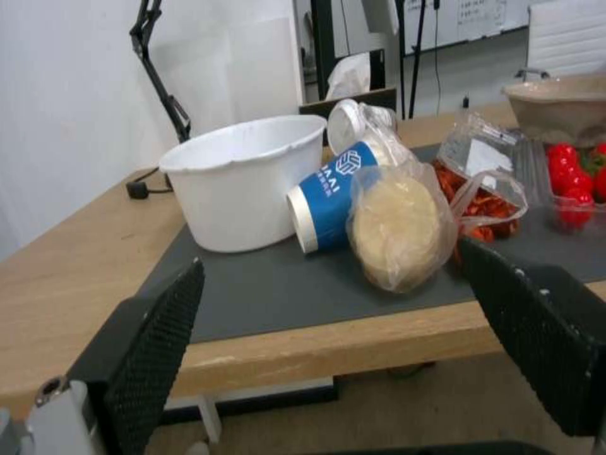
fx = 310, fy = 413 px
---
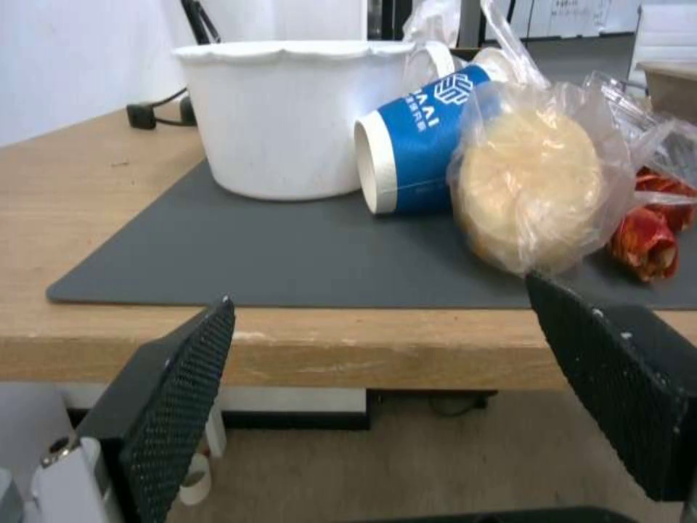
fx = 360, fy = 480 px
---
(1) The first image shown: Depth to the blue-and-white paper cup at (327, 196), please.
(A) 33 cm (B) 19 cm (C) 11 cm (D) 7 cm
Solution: (A) 33 cm
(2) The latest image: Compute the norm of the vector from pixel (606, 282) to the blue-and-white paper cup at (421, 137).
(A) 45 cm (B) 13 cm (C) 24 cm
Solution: (B) 13 cm
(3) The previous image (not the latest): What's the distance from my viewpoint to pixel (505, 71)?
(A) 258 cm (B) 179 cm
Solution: (A) 258 cm
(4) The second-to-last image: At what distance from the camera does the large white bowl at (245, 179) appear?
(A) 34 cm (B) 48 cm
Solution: (A) 34 cm
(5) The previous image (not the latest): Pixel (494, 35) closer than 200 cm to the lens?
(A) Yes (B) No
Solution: (B) No
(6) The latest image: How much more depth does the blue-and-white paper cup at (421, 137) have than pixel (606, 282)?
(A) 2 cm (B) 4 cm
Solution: (B) 4 cm
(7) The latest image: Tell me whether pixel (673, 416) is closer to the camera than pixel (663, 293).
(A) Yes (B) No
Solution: (A) Yes
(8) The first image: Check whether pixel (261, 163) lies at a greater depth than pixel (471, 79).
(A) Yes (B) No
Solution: (B) No
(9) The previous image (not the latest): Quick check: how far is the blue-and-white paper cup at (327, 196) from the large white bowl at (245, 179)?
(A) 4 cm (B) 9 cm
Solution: (B) 9 cm
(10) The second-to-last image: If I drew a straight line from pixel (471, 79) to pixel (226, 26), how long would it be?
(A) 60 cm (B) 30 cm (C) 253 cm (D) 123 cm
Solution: (C) 253 cm
